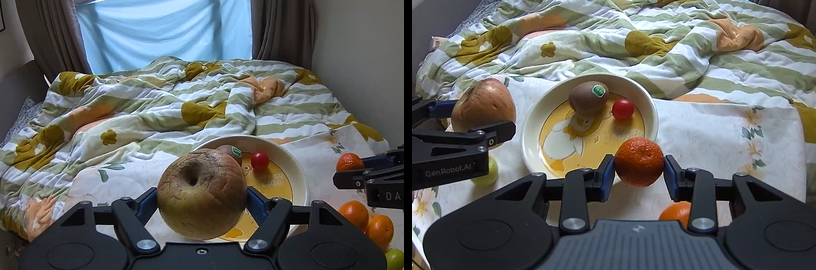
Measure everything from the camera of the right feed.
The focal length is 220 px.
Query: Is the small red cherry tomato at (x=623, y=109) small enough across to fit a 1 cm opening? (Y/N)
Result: N
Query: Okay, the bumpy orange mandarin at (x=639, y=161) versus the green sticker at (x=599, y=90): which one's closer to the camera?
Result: the bumpy orange mandarin
